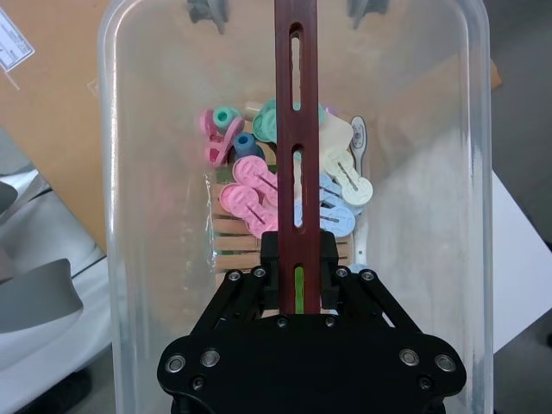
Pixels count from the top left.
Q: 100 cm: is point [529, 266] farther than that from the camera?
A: no
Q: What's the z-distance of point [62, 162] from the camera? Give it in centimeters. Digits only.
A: 49.3
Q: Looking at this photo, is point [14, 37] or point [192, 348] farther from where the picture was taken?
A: point [14, 37]
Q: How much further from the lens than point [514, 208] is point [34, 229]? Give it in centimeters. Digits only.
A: 10.6
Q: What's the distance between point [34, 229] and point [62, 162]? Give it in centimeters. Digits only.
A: 20.3
